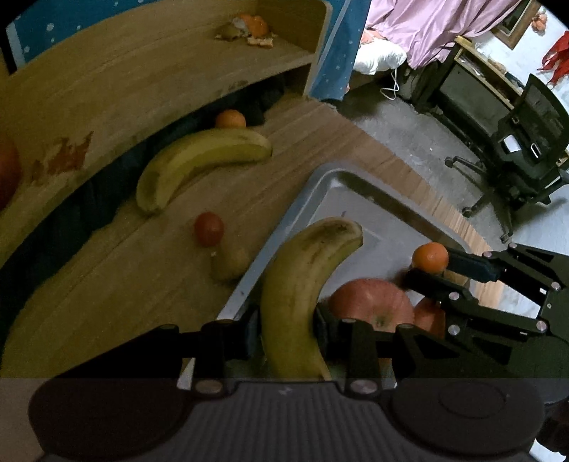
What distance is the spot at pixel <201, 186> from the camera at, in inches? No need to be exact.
Approx. 9 inches
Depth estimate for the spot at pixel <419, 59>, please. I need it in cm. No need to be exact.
Approx. 131 centimeters
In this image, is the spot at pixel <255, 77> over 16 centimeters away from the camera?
Yep
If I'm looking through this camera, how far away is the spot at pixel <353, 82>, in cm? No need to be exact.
Approx. 122 centimeters
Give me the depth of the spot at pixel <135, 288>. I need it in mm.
Approx. 182 millimeters
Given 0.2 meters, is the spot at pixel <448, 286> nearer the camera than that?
Yep
